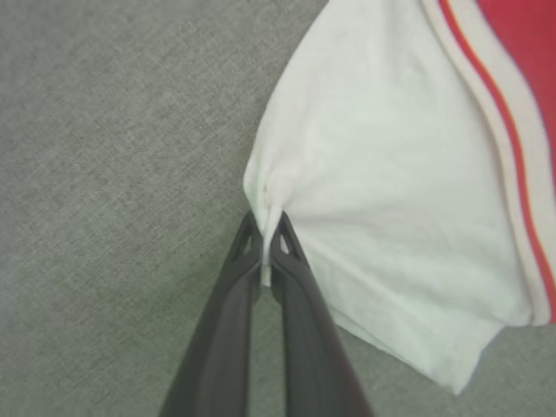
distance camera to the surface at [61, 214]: 4.2 inches
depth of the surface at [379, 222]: 4.4 inches
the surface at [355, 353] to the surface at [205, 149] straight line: 4.1 inches
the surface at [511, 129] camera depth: 4.4 inches
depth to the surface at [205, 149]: 4.2 inches
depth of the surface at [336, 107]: 4.3 inches
